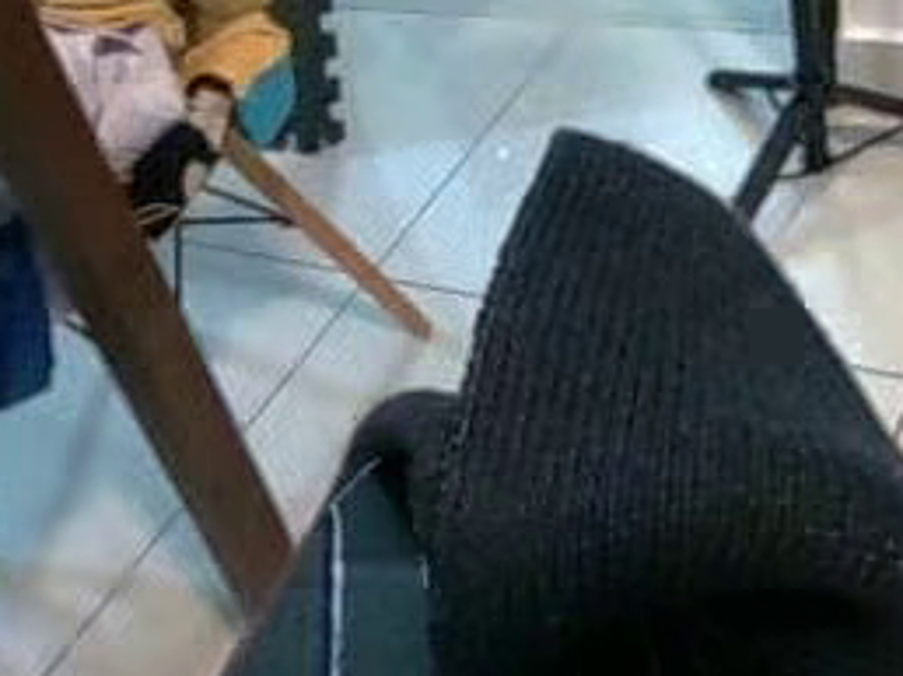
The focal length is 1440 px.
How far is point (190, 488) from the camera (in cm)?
87.6
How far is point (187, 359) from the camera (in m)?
0.836
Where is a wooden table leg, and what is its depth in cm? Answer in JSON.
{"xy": [26, 106], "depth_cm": 72.2}
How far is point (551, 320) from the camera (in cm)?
8.4
